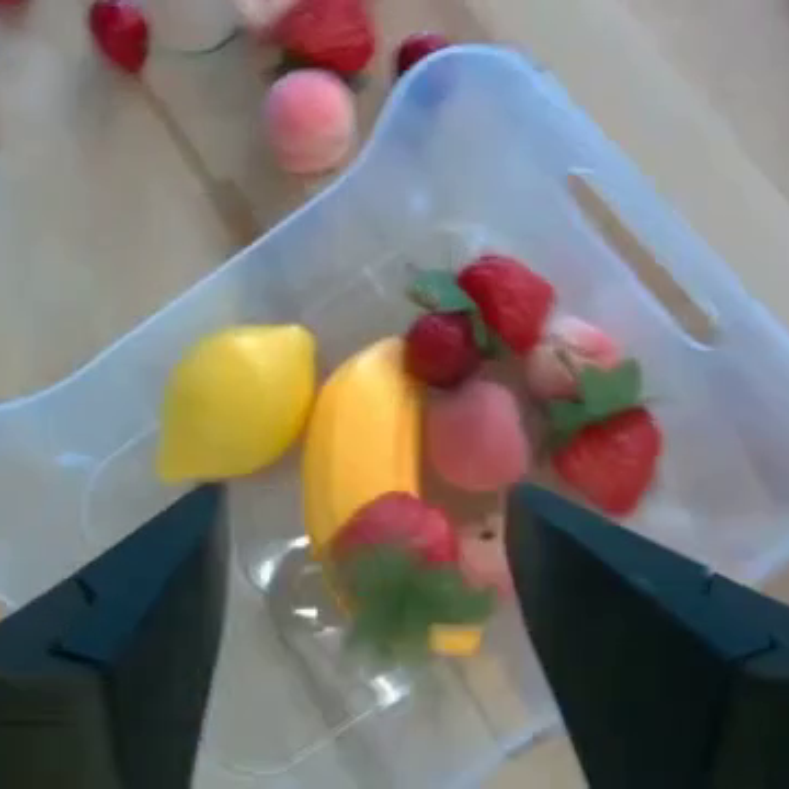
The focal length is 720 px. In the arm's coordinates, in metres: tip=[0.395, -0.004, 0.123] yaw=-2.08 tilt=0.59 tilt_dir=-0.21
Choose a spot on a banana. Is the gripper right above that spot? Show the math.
Banana: pixel (364, 441)
Spot straight below the gripper: (428, 531)
Error right in the picture ≈ -0.016 m
Error up in the picture ≈ 0.024 m
Picture right, in the arm's axes = (cos(yaw), sin(yaw)) = (cos(-2.08), sin(-2.08)) = (-0.487, -0.873)
Picture up, in the arm's axes = (-sin(yaw), cos(yaw)) = (0.873, -0.487)
Move = error right × picture right + error up × picture up = -0.016 × (-0.487, -0.873) + 0.024 × (0.873, -0.487) = (0.029, 0.002) m
New position = tip + move = (0.395, -0.004) + (0.029, 0.002) = (0.424, -0.002) m
Length of the move = √(0.029² + 0.002²) = 0.029 m
Lined up (within 0.02 m)? 0.029 ≥ 0.02, so no
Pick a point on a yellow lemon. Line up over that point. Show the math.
Yellow lemon: pixel (237, 399)
Spot straight below the gripper: (428, 531)
Error right in the picture ≈ -0.053 m
Error up in the picture ≈ 0.037 m
Picture right, in the arm's axes = (cos(yaw), sin(yaw)) = (cos(-2.08), sin(-2.08)) = (-0.487, -0.873)
Picture up, in the arm's axes = (-sin(yaw), cos(yaw)) = (0.873, -0.487)
Move = error right × picture right + error up × picture up = -0.053 × (-0.487, -0.873) + 0.037 × (0.873, -0.487) = (0.058, 0.028) m
New position = tip + move = (0.395, -0.004) + (0.058, 0.028) = (0.453, 0.024) m
Length of the move = √(0.058² + 0.028²) = 0.064 m
Lined up already (within 0.02 m)? 0.064 ≥ 0.02, so no
